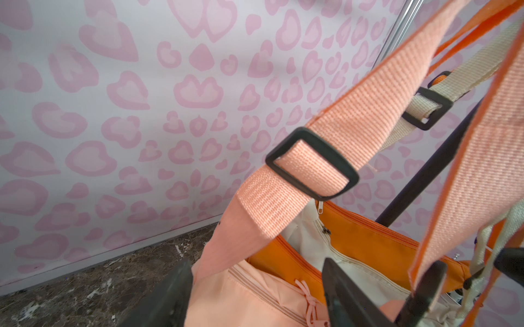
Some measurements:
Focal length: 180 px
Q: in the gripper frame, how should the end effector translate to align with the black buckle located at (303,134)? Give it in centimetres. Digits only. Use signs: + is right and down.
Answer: (2, -6)
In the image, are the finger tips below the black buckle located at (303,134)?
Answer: yes
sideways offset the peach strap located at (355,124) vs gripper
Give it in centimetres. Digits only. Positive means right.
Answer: 5
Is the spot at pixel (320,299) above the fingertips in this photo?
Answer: no
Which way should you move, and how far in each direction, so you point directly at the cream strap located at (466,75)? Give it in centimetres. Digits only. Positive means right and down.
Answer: (17, -8)
